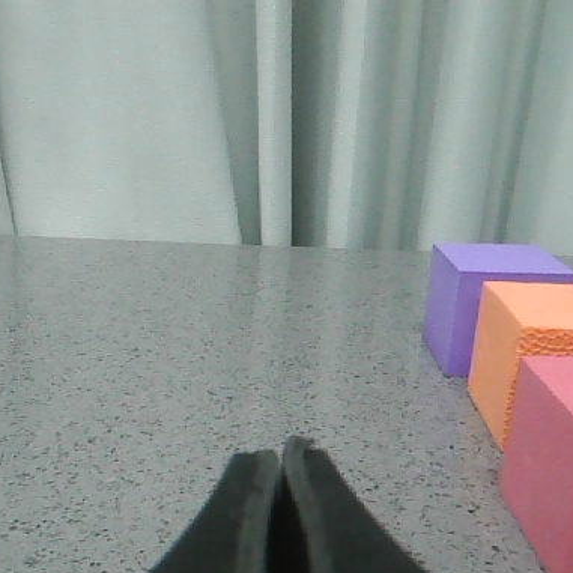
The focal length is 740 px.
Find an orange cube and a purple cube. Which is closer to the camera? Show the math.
Orange cube: at (527, 319), depth ≈ 31.0 cm
Purple cube: at (460, 269), depth ≈ 38.1 cm
Depths: 31.0 < 38.1
Closer: orange cube
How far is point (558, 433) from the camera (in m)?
0.242
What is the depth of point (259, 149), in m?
0.635
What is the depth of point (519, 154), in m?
0.658
